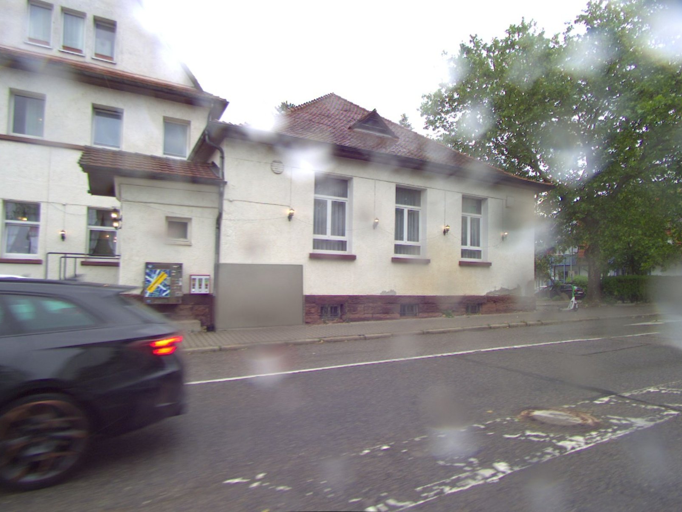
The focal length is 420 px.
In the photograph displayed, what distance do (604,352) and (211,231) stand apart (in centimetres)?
970

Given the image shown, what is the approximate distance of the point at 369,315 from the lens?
1366cm

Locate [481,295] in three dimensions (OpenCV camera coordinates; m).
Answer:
(5.39, 1.43, 16.11)

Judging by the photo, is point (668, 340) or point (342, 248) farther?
point (342, 248)

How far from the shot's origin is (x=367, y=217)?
13.8 metres

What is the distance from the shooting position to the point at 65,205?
1405cm

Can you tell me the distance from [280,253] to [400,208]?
4.96 m

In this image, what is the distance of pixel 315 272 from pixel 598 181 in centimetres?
1576

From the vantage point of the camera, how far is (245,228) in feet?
39.0

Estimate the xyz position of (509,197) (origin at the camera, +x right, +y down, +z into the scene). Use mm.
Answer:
(6765, -2259, 17005)

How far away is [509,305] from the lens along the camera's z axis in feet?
55.3

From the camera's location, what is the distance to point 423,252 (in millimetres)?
14924

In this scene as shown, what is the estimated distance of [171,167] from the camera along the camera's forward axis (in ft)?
37.6

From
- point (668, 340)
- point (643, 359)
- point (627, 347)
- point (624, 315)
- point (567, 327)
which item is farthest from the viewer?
point (624, 315)

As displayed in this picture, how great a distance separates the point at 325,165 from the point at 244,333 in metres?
5.49

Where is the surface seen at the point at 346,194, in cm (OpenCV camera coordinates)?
(19, -192, 1373)

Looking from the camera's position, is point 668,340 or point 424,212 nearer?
point 668,340

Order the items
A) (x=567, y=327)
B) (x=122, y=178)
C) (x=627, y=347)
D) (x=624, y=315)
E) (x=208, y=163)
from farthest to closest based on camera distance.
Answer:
(x=624, y=315) → (x=208, y=163) → (x=567, y=327) → (x=122, y=178) → (x=627, y=347)

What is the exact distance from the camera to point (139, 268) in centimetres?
1091

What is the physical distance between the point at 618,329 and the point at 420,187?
7.34m

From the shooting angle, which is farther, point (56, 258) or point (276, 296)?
point (56, 258)

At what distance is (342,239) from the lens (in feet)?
45.3

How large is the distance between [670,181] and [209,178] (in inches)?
962
